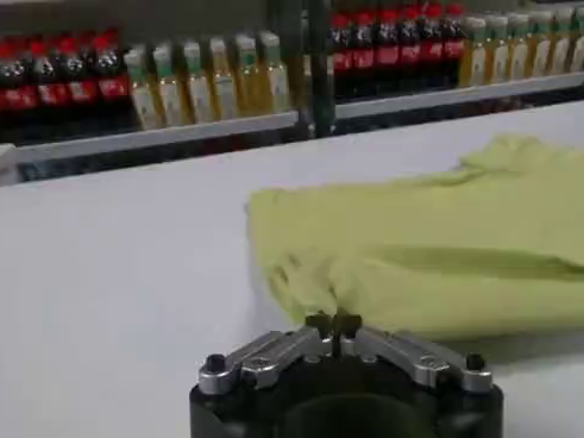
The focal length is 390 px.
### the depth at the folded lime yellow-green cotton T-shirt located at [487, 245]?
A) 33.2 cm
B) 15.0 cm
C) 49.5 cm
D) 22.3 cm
A)

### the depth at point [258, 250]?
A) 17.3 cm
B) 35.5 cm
B)

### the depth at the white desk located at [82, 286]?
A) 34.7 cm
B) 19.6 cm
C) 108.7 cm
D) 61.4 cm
A)

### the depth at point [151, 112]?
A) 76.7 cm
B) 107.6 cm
B)

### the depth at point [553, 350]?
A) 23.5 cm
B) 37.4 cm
A)

